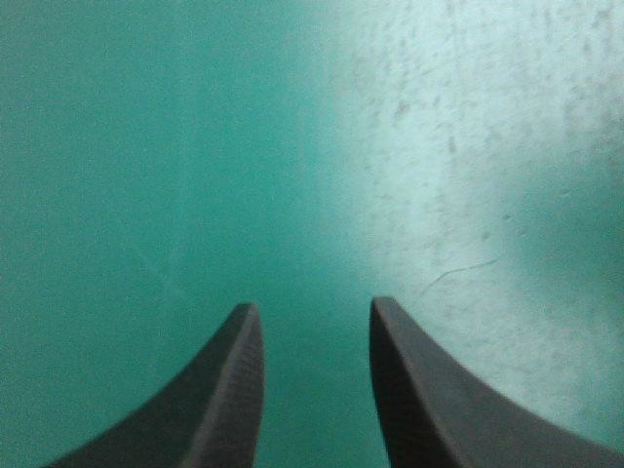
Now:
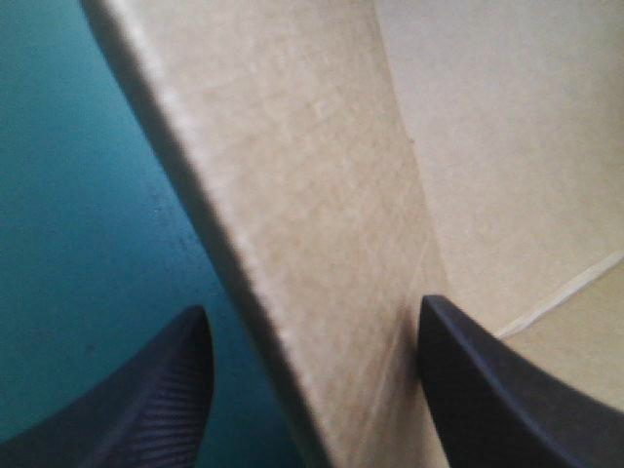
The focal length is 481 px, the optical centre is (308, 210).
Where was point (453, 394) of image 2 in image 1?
on the gripper
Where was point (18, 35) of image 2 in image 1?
out of view
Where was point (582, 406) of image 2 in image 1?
on the gripper
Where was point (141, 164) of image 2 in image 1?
out of view
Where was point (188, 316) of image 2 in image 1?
on the gripper
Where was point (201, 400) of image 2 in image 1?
on the gripper
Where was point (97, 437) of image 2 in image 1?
on the gripper
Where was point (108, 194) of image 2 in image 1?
out of view
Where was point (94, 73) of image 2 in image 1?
out of view
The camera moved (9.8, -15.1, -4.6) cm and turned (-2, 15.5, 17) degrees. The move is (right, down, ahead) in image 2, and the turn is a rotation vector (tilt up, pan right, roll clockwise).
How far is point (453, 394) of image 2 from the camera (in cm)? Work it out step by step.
Match in image 1: it moves with the camera, so can't triangulate
Depth by eye ~ 9.6 cm
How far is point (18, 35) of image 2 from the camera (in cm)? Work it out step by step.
Match in image 1: out of view, so can't triangulate
Depth by eye ~ 32.9 cm
